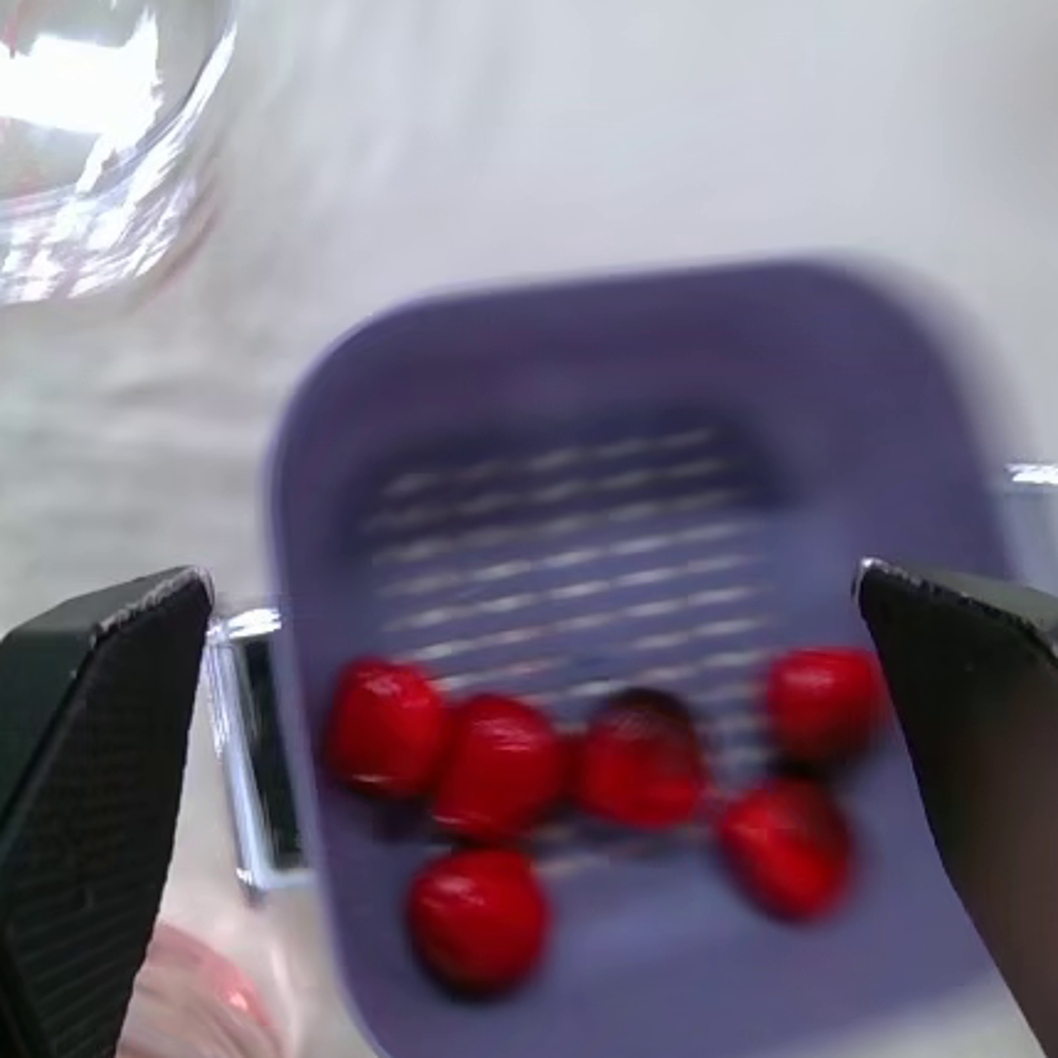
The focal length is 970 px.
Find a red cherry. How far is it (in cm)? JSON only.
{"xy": [477, 906], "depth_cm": 20.2}
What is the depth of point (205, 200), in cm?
23.1
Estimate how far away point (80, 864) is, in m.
0.066
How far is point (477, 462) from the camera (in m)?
0.234
